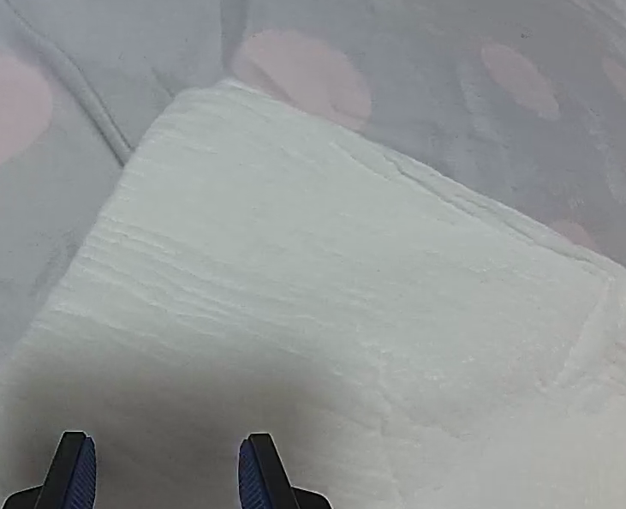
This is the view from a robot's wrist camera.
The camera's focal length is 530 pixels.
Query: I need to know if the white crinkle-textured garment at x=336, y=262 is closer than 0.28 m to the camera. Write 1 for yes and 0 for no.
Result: 1
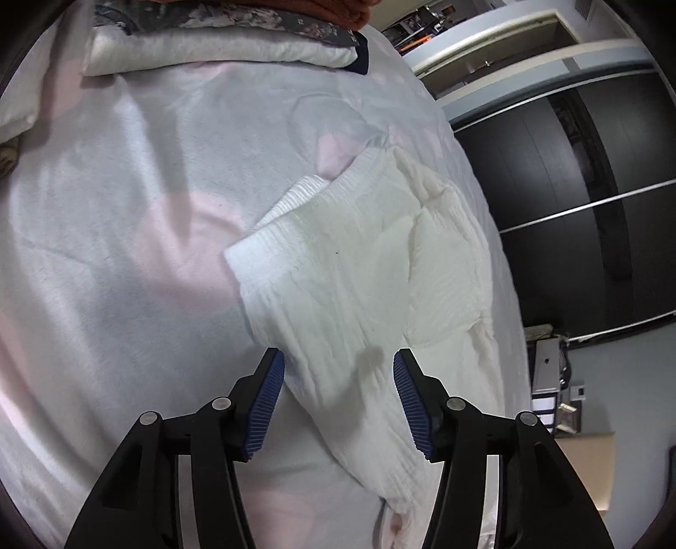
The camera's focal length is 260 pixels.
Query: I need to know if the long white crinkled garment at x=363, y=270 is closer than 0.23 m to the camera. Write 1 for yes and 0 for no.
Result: 1
